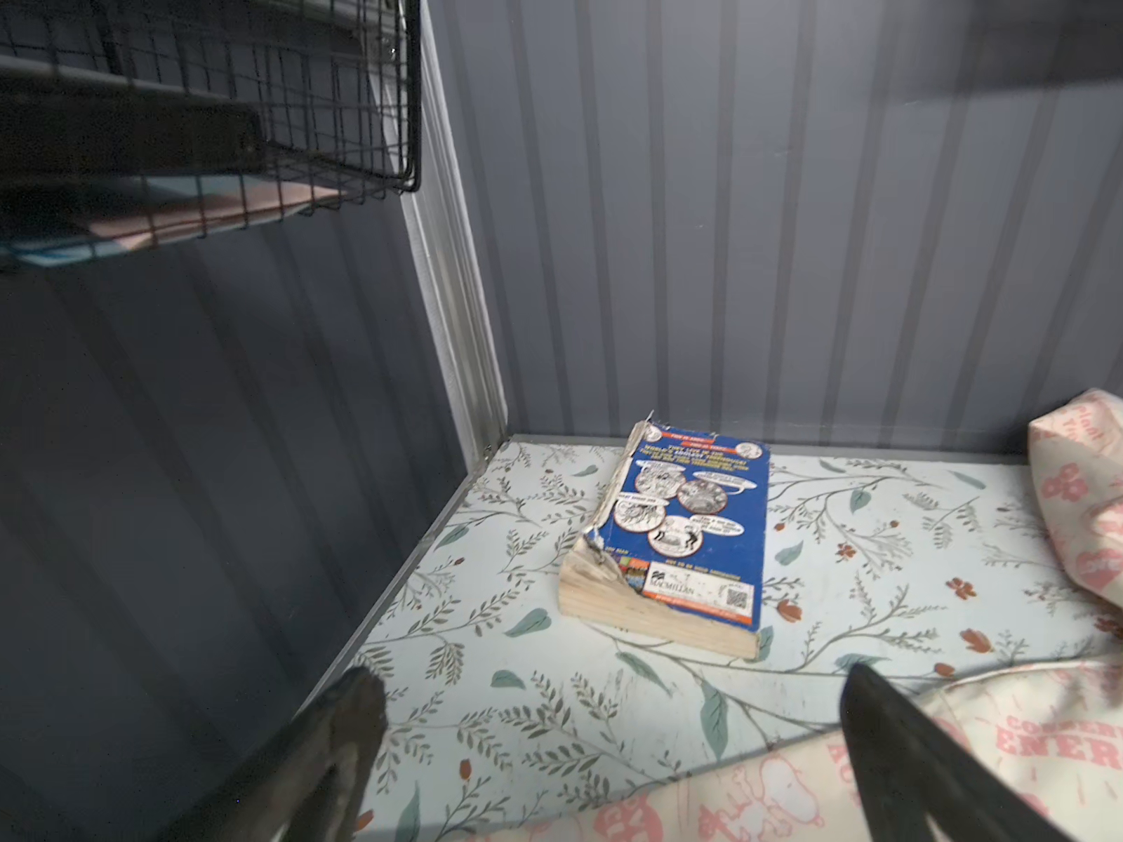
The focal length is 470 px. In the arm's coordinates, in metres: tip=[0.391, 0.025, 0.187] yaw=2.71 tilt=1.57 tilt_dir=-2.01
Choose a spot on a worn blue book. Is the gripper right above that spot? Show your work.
Worn blue book: at (683, 539)
Where the gripper would land: below the picture
Offset right in the picture ≈ 0.044 m
Offset up in the picture ≈ 0.201 m
Picture right, in the arm's axes = (cos(yaw), sin(yaw)) = (cos(2.71), sin(2.71)) = (-0.908, 0.418)
Picture up, in the arm's axes = (-sin(yaw), cos(yaw)) = (-0.418, -0.908)
Move = offset right × picture right + offset up × picture up = 0.044 × (-0.908, 0.418) + 0.201 × (-0.418, -0.908) = (-0.124, -0.164) m
New position = tip + move = (0.391, 0.025) + (-0.124, -0.164) = (0.267, -0.139) m
Length of the move = √((-0.124)² + (-0.164)²) = 0.206 m
Lined up (within 0.02 m)? 0.206 ≥ 0.02, so no
